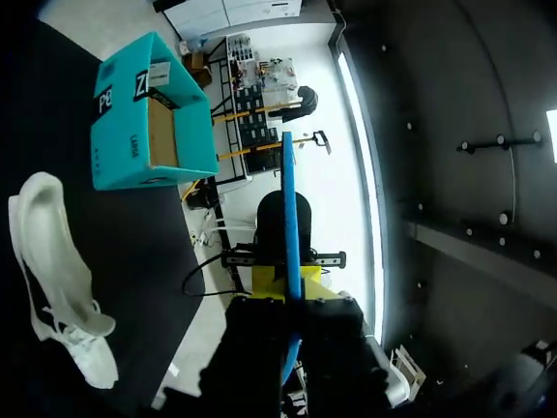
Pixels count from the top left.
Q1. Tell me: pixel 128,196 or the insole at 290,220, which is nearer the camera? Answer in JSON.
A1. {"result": "insole at 290,220"}

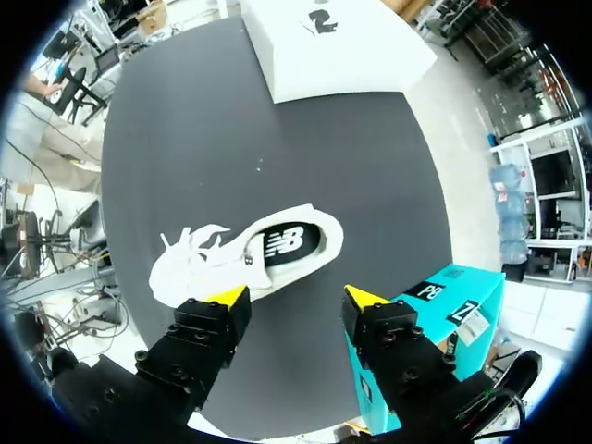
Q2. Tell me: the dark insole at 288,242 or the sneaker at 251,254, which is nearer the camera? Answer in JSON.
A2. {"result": "sneaker"}

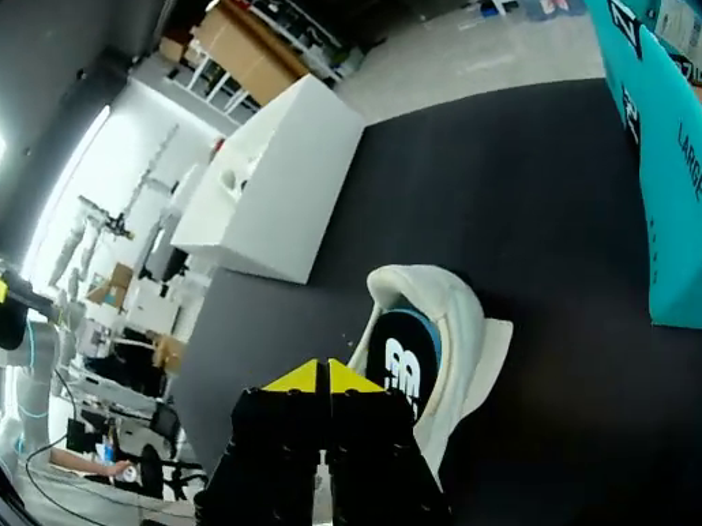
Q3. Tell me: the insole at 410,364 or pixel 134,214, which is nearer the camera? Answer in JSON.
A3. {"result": "insole at 410,364"}

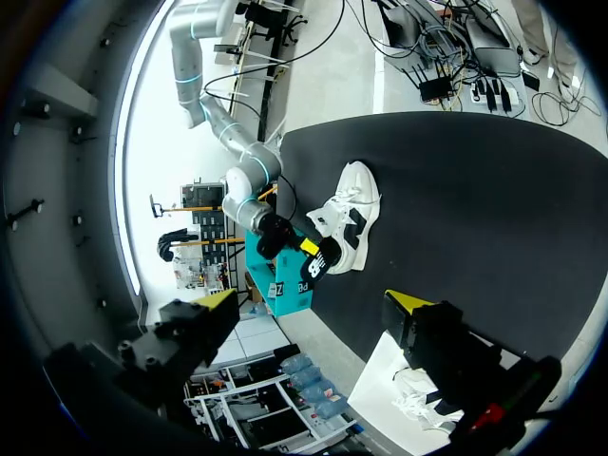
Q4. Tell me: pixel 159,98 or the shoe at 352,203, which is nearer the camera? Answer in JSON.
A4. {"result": "shoe at 352,203"}

